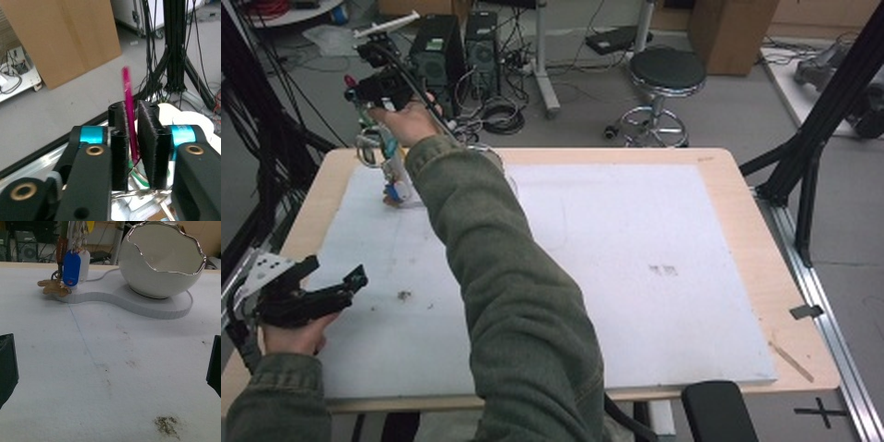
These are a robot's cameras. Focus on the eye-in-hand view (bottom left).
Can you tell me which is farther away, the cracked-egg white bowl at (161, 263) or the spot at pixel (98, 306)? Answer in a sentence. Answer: Of the cracked-egg white bowl at (161, 263) and the spot at pixel (98, 306), the camera is farther from the cracked-egg white bowl at (161, 263).
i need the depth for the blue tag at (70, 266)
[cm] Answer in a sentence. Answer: The estimated depth of the blue tag at (70, 266) from the camera is 27.2 centimeters.
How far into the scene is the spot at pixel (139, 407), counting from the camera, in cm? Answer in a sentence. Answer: The spot at pixel (139, 407) is at a depth of 18.8 centimeters.
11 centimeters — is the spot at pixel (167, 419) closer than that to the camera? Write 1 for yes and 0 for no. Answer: 0
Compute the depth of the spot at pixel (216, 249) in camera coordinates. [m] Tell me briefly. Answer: The depth of the spot at pixel (216, 249) is 2.641 meters.
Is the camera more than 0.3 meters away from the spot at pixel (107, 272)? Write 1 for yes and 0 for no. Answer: 1
